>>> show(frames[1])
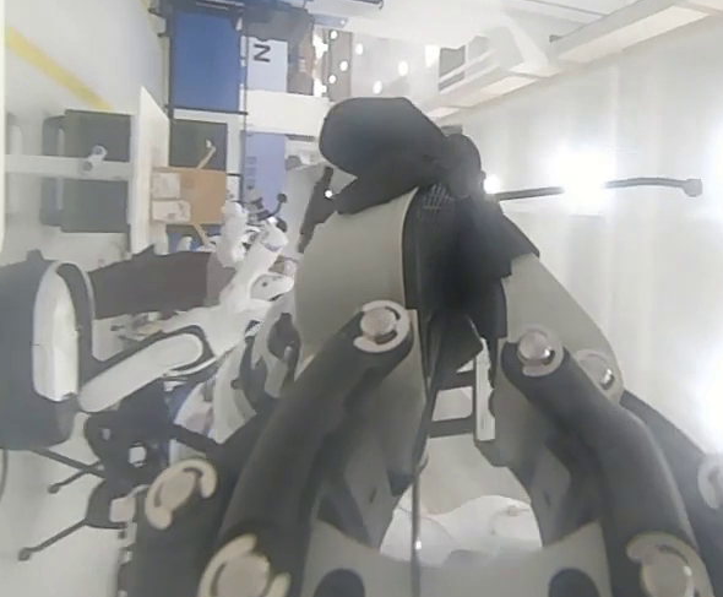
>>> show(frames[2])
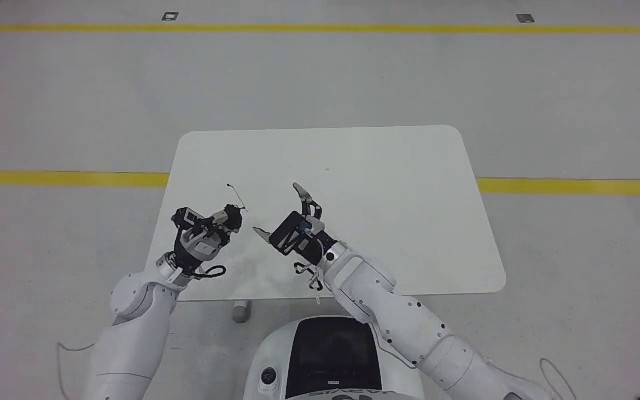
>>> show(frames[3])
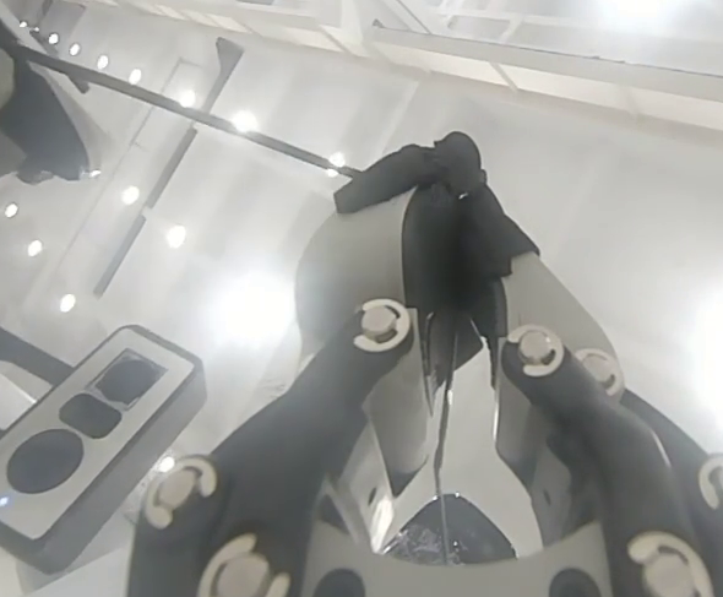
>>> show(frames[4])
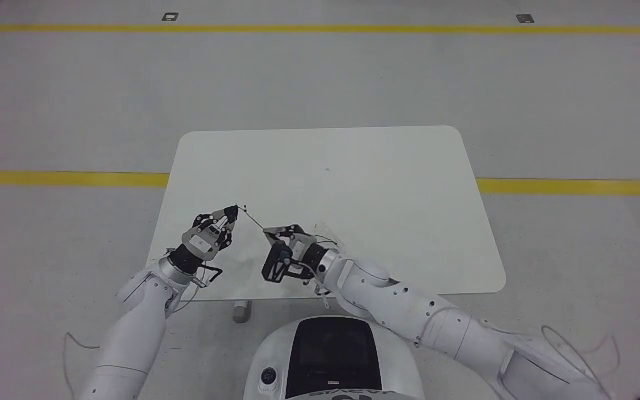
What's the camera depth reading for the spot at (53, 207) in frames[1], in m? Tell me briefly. I'd estimate 2.79 m.
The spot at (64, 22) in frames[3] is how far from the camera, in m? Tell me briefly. Approximately 7.03 m.
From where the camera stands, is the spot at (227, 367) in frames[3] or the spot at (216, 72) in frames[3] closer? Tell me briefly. The closer one is the spot at (227, 367) in frames[3].
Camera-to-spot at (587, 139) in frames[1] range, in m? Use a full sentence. The camera is 3.82 m from the spot at (587, 139) in frames[1].
